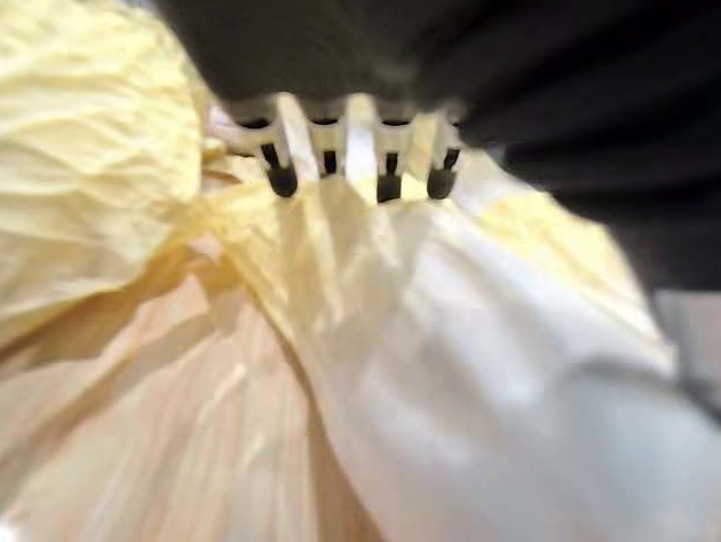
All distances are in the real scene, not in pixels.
how far between point <250, 384> and point <596, 442>
Answer in a sentence.
Answer:
The real-world distance between point <250, 384> and point <596, 442> is approximately 12.1 cm.
how far between point <140, 174> and point <694, 502>
Answer in a sentence.
Answer:
The real-world distance between point <140, 174> and point <694, 502> is approximately 22.8 cm.
how far between point <575, 361> and point <449, 465>
Answer in a sentence.
Answer:
The real-world distance between point <575, 361> and point <449, 465> is approximately 6.1 cm.
I'd like the distance from the camera to point <62, 166>. Answer in a sentence.
Answer:
The distance between the lens and point <62, 166> is 12.8 cm.
Is point <250, 384> or point <449, 465> the nearer one? Answer in a sentence.
Answer:
Out of point <250, 384> and point <449, 465>, closest to the camera is point <449, 465>.
For this image, determine the depth of point <575, 361>. Answer in a sentence.
Answer:
From where the picture was taken, point <575, 361> is about 11.9 cm away.
What distance separates point <140, 174> from the camera? Answer in a sentence.
Answer:
The scene depth at point <140, 174> is 14.5 cm.
